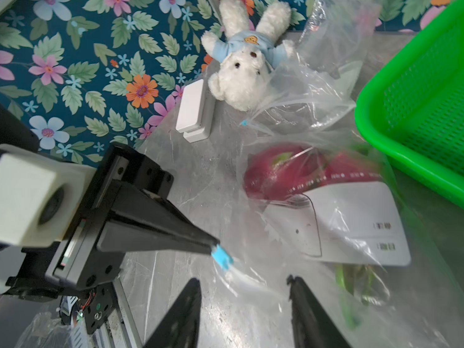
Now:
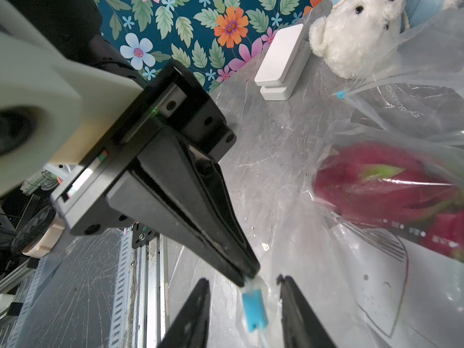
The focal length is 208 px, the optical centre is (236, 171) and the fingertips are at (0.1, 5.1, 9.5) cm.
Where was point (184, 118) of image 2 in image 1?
[131, 176]
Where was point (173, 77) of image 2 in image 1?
[116, 152]
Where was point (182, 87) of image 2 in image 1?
[124, 156]
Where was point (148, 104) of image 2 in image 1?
[104, 175]
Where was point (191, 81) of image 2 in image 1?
[129, 150]
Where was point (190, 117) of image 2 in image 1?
[135, 174]
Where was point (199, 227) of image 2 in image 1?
[170, 231]
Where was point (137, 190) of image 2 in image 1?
[119, 230]
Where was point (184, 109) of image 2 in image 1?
[129, 170]
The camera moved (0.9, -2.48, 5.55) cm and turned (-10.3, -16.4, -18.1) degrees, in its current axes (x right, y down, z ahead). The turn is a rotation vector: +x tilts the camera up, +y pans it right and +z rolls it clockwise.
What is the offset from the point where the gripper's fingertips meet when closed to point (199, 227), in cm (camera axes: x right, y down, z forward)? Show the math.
Same point in image 1: (170, 231)
Lens distortion: small
Corrected for the turn = (170, 231) rotated by (10.3, 16.4, 18.1) degrees = (223, 178)
Parallax in y = 178 − 227 = -49 px
Pixels from centre = 178 − 171 = 7 px
Depth = (focal length × move down − pixels from centre × move ahead) ÷ parallax = (208 × (-2.48) − 7 × 5.55) ÷ (-49) = (-515.84 − 38.85) ÷ (-49) = -554.69 ÷ (-49) = 11.3 cm
Right of the camera = (x − centre x) × depth ÷ focal length = (199 − 236) × 11.3 ÷ 208 = -2.0 cm
Down from the camera = (y − centre y) × depth ÷ focal length = (227 − 171) × 11.3 ÷ 208 = 3.0 cm
Offset = (right, down, depth) − fingertips = (-2.0, 3.0, 11.3) − (0.1, 5.1, 9.5) = (-2.1, -2.1, 1.8) cm
Between the fingers? no
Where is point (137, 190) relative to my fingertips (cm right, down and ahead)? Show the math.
Same point in image 1: (119, 230)
Lens distortion: small
Corrected for the turn = (119, 230) rotated by (10.3, 16.4, 18.1) degrees = (184, 162)
Parallax in x = 184 − 137 = 47 px
Pixels from centre = 184 − 236 = -52 px
Depth = (focal length × move right − pixels from centre × move ahead) ÷ parallax = (208 × 0.9 − (-52) × 5.55) ÷ 47 = (187.2 − (-288.6)) ÷ 47 = 475.8 ÷ 47 = 10.1 cm
Right of the camera = (x − centre x) × depth ÷ focal length = (137 − 236) × 10.1 ÷ 208 = -4.8 cm
Down from the camera = (y − centre y) × depth ÷ focal length = (190 − 171) × 10.1 ÷ 208 = 0.9 cm
Offset = (right, down, depth) − fingertips = (-4.8, 0.9, 10.1) − (0.1, 5.1, 9.5) = (-4.9, -4.2, 0.6) cm
Between the fingers? no
